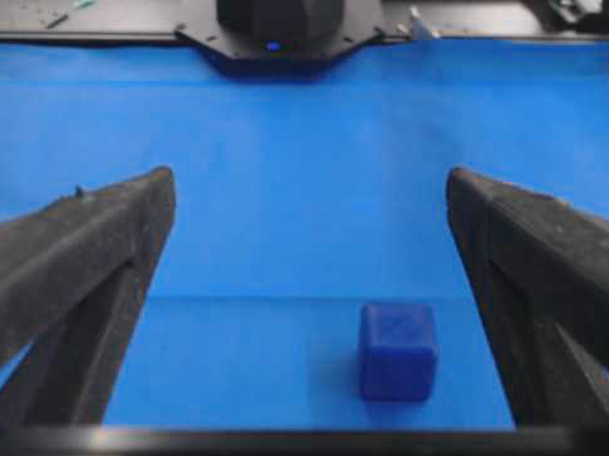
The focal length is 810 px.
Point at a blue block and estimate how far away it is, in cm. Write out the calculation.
Pixel: (398, 353)
Opposite edges: (397, 303), (397, 402)
Apparent span = 402 - 303 = 99 px
Physical span ≈ 5.3 cm
Distance from the camera = focal length × physical span / apparent span = 810 × 5.3 / 99 = 43.4 cm
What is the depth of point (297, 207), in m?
0.571
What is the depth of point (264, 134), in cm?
64.4
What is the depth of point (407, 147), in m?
0.636
